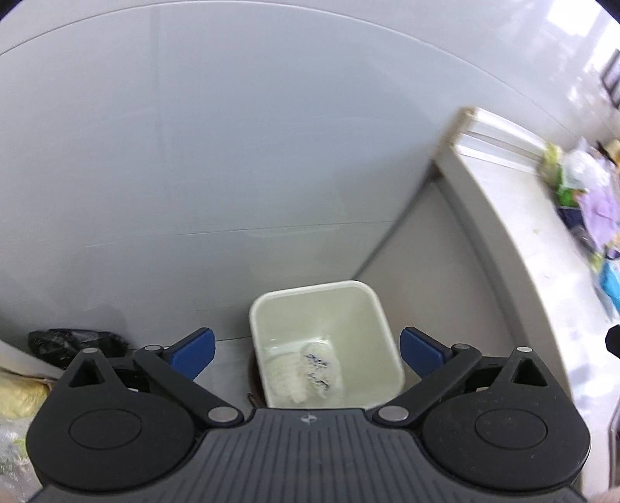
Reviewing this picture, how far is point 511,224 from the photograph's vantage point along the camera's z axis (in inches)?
9.60

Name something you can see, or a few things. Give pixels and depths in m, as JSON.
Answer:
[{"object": "black bag", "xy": [74, 344], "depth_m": 0.479}, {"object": "white square bin", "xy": [384, 325], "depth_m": 0.449}]

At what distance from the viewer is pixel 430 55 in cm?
19.2

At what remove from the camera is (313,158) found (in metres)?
0.28

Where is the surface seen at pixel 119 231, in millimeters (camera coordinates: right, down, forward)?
(-227, -35, 283)

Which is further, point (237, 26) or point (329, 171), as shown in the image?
point (329, 171)

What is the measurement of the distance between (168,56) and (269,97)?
9.1cm

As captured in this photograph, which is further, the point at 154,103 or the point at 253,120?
the point at 253,120

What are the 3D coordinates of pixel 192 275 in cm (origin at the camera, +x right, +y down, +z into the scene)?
(-18.2, 2.1, 41.6)

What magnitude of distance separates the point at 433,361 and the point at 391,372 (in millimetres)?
367

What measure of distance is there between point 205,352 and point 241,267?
12.62 inches

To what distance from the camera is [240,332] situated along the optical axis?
0.73 m

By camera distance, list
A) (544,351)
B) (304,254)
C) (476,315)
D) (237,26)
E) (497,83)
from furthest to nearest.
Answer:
(304,254) > (476,315) > (497,83) > (544,351) > (237,26)

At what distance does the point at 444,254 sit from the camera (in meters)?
0.36

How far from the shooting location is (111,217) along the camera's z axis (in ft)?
0.85

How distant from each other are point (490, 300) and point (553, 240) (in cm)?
12.7

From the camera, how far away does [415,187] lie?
1.224ft

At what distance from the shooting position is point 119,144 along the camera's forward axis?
0.19m
